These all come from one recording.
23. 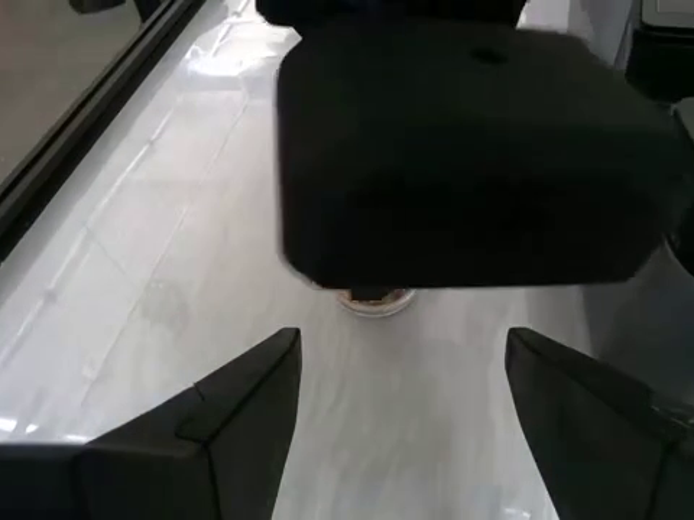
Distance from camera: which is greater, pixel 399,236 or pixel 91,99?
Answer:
pixel 91,99
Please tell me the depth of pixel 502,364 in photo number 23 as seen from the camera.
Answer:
18.7 centimetres
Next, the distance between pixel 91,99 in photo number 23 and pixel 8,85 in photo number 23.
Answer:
246.2 centimetres
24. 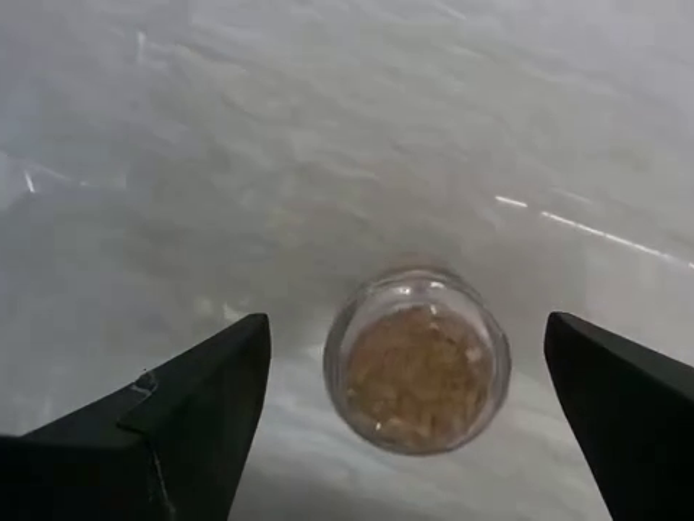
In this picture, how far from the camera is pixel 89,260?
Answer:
16.0 centimetres
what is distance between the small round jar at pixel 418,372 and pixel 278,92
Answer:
9.5 centimetres
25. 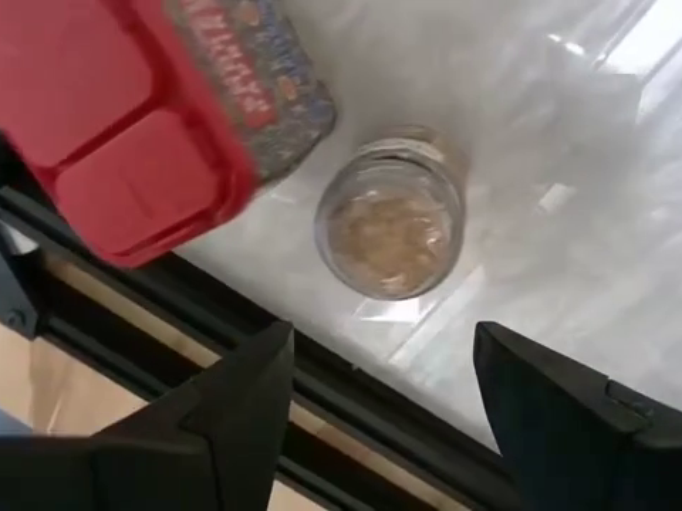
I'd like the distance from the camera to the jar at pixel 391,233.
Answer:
11.6 centimetres
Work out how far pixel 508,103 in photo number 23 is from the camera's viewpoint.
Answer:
6.1 centimetres
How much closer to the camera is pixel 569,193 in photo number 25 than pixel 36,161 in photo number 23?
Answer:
14.0 centimetres
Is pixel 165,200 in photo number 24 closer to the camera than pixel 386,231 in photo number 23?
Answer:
no
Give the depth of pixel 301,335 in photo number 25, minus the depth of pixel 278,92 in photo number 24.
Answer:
6.2 centimetres
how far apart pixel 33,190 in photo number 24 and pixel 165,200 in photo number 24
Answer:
4.5 centimetres
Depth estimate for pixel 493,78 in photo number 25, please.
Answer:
14.8 centimetres
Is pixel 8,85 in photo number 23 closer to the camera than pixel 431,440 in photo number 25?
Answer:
no
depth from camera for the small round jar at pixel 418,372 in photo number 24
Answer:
11.5 centimetres
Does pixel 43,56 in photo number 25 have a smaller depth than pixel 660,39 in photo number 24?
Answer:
yes
